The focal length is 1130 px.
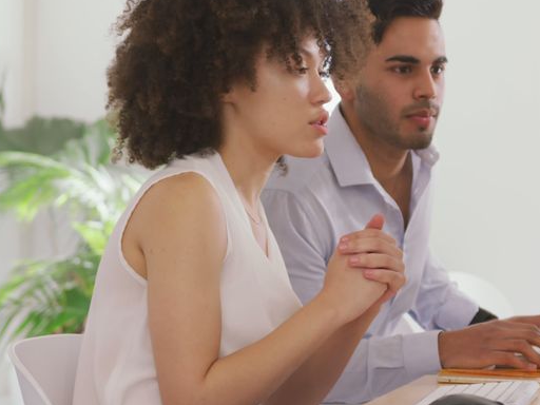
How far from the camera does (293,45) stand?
1.69m

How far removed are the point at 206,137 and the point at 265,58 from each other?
0.15 meters

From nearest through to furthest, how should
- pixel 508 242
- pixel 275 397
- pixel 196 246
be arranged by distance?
1. pixel 196 246
2. pixel 275 397
3. pixel 508 242

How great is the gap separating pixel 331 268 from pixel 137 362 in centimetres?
30

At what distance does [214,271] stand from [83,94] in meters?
4.24

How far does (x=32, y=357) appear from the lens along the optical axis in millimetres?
1598

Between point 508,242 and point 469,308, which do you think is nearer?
point 469,308

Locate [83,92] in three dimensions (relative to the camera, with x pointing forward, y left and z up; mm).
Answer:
(5611, 909, 540)

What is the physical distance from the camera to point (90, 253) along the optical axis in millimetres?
4751

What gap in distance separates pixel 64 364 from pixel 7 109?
4047 mm

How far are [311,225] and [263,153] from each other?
570 mm

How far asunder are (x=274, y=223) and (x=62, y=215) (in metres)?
3.42

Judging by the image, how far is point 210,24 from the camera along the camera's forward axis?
1.69 m

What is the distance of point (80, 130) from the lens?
17.5 ft

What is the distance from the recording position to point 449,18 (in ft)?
16.7

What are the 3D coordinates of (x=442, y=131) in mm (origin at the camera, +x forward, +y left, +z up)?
(5074, -777, 321)

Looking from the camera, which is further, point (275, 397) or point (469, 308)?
point (469, 308)

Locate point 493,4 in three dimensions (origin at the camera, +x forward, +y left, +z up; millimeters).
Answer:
(5043, -1003, 890)

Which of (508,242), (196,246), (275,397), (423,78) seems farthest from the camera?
(508,242)

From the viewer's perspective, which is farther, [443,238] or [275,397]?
[443,238]

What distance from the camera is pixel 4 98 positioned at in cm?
551

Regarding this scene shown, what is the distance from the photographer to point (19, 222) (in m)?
5.55

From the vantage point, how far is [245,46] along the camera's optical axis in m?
1.67
